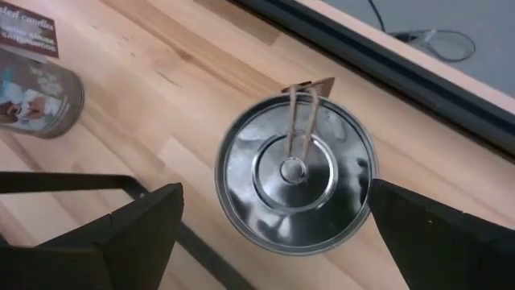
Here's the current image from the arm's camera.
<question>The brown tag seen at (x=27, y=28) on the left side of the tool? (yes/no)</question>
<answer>yes</answer>
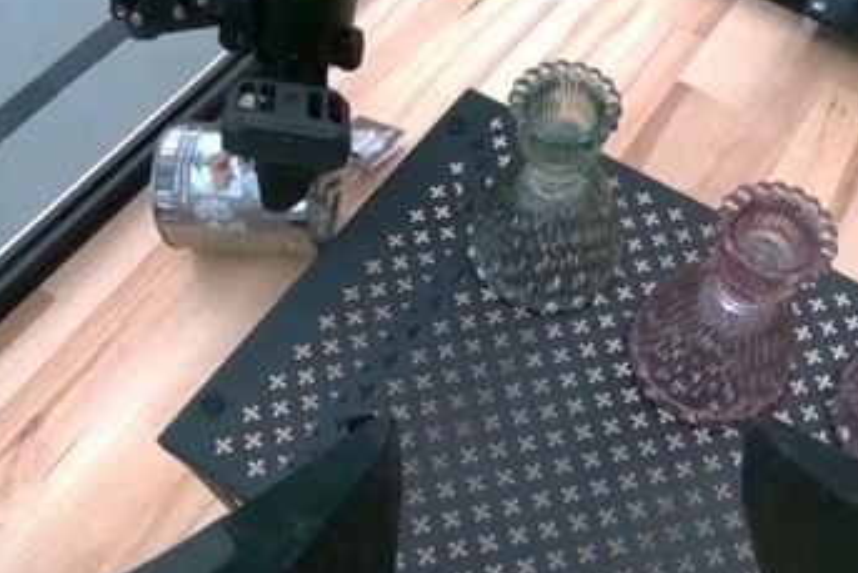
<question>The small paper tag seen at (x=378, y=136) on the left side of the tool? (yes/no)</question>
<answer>yes</answer>
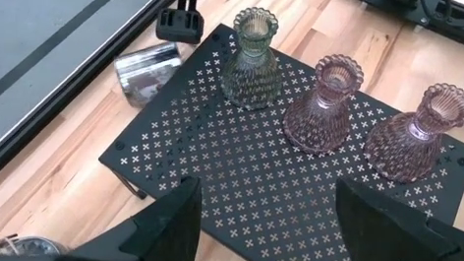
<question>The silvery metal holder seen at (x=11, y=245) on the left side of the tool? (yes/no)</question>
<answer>yes</answer>
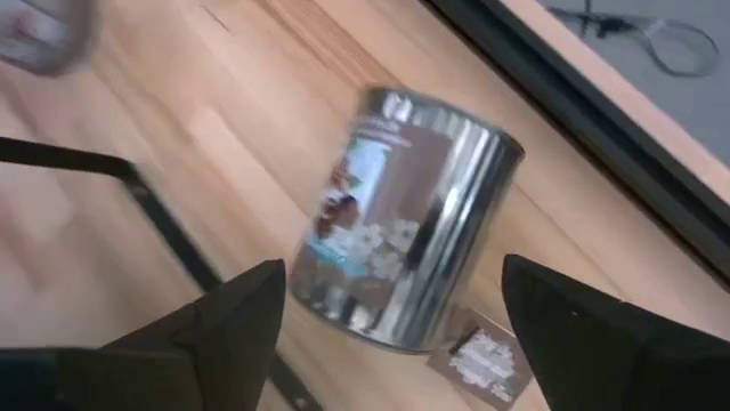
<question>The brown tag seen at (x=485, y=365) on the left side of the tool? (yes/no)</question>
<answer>no</answer>
